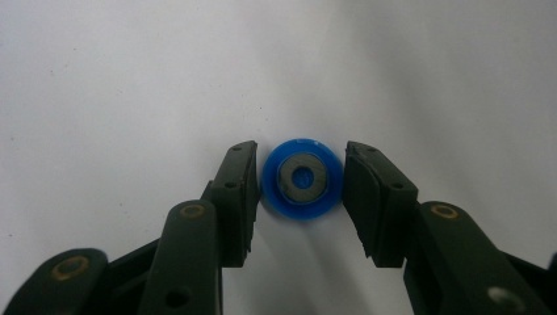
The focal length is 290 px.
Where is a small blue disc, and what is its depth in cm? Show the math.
Position in the image: (302, 168)
Edges: (262, 179), (342, 179)
Apparent span = 342 - 262 = 80 px
Actual span ~ 2.6 cm
Distance from the camera = focal length * actual span / apparent span = 290 * 2.6 / 80 = 9.4 cm
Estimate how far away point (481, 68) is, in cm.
11.5
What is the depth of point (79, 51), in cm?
11.4
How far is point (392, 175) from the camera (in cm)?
7.6
